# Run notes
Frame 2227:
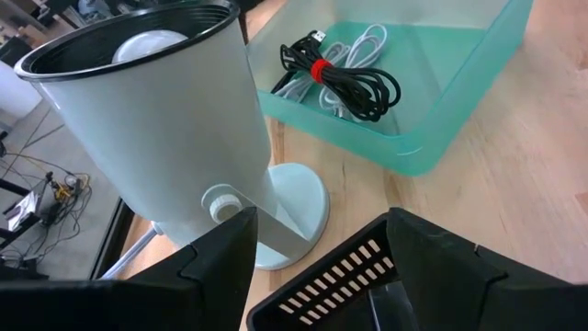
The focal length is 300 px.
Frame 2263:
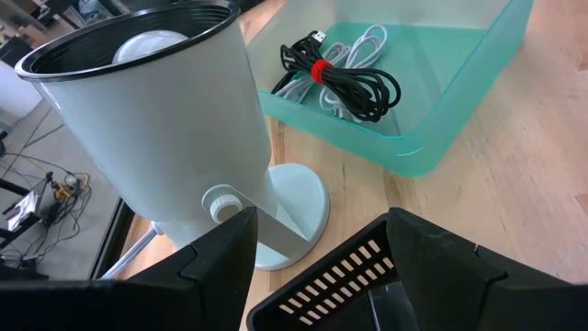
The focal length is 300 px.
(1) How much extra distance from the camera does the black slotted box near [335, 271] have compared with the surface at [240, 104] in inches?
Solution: By about 1.0 in.
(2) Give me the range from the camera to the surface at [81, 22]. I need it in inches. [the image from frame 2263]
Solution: Depth: 117.7 in.
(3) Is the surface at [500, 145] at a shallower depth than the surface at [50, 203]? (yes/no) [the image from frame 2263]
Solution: yes
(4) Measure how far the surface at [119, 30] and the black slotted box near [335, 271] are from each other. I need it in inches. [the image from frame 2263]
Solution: Roughly 7.7 in in a straight line.
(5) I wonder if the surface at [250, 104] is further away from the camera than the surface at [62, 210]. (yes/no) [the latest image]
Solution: no
